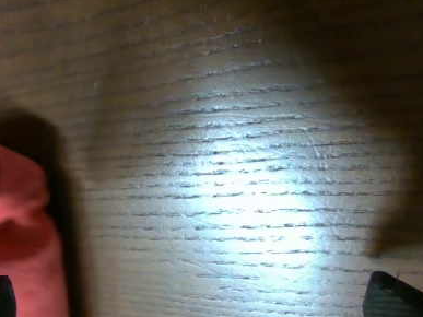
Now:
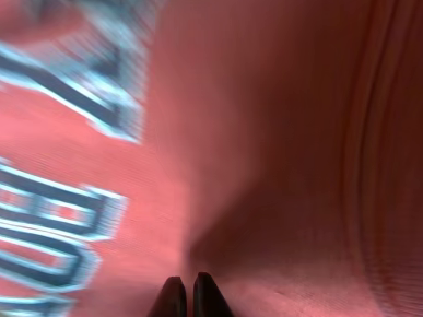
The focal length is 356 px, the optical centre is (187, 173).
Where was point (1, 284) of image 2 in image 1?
out of view
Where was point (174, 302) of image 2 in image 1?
on the gripper
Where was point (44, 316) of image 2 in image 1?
out of view
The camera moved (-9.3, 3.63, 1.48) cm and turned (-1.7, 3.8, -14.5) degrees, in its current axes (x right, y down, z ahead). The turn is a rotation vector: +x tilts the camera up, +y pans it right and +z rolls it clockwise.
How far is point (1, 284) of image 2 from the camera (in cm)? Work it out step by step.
In image 1: out of view, so can't triangulate
Estimated depth ~ 22.5 cm
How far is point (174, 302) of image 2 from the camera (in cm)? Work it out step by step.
In image 1: it moves with the camera, so can't triangulate
Estimated depth ~ 7.6 cm
